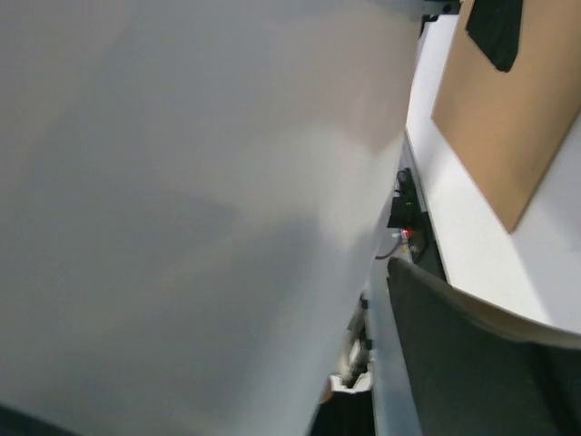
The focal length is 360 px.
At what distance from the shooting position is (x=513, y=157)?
14.63 inches

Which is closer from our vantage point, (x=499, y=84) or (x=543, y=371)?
(x=543, y=371)

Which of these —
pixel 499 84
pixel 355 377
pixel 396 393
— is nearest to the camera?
pixel 499 84

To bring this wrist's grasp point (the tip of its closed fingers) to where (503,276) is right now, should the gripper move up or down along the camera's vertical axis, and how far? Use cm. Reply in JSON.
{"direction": "down", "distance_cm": 4.2}

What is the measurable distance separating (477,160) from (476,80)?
4.17 inches

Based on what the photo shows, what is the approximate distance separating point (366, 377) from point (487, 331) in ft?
3.832

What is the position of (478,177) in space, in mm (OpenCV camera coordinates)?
(237, -57, 444)

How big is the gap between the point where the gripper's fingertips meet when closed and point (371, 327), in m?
0.944

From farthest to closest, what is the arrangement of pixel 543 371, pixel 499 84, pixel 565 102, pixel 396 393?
pixel 396 393, pixel 499 84, pixel 565 102, pixel 543 371

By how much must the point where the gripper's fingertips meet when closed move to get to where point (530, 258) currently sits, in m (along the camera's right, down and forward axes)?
(0.236, 0.017, 0.195)

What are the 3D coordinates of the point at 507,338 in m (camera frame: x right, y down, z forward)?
(0.043, 0.023, 0.070)

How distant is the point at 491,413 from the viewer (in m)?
0.075

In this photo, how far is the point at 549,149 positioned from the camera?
31.8cm

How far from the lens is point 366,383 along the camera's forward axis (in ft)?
3.756

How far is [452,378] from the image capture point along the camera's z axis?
92 mm

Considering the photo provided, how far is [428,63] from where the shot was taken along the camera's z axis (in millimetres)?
641

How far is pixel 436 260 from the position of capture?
571mm

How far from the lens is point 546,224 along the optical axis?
0.324 meters

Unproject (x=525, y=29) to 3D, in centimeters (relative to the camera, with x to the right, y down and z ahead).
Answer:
(23.9, -19.7, 35.8)

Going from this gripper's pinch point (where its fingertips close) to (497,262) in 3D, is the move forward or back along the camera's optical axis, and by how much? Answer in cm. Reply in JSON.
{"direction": "forward", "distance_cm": 25.2}

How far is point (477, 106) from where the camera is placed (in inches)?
17.69

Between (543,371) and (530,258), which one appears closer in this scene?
(543,371)

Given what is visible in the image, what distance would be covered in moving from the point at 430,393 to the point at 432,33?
2.245 ft

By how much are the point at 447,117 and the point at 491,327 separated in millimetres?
539

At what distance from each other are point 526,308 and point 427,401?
30.7cm

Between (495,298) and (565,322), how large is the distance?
0.353ft

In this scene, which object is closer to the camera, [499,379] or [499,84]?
[499,379]
